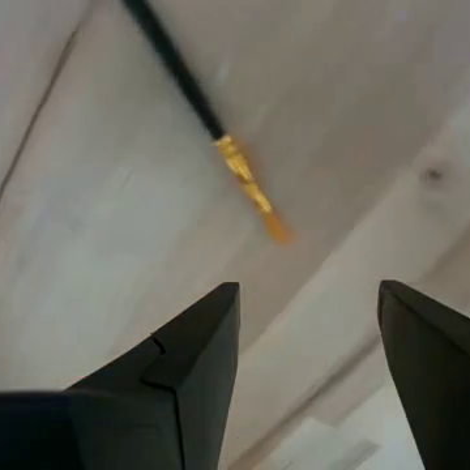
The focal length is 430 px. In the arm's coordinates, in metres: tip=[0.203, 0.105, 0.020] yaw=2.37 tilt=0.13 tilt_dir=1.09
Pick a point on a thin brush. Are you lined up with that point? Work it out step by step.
Thin brush: at (205, 118)
Where the gripper would land: (306, 244)
Gap right in the picture ≈ -0.029 m
Gap up in the picture ≈ 0.041 m
Picture right, in the arm's axes = (cos(yaw), sin(yaw)) = (cos(2.37), sin(2.37)) = (-0.717, 0.697)
Picture up, in the arm's axes = (-sin(yaw), cos(yaw)) = (-0.697, -0.717)
Move = gap right × picture right + gap up × picture up = -0.029 × (-0.717, 0.697) + 0.041 × (-0.697, -0.717) = (-0.008, -0.050) m
Goal = tip + move = (0.203, 0.105) + (-0.008, -0.050) = (0.195, 0.055) m
Length of the move = √((-0.008)² + (-0.050)²) = 0.051 m
Lined up (within 0.02 m)? 0.051 ≥ 0.02, so no
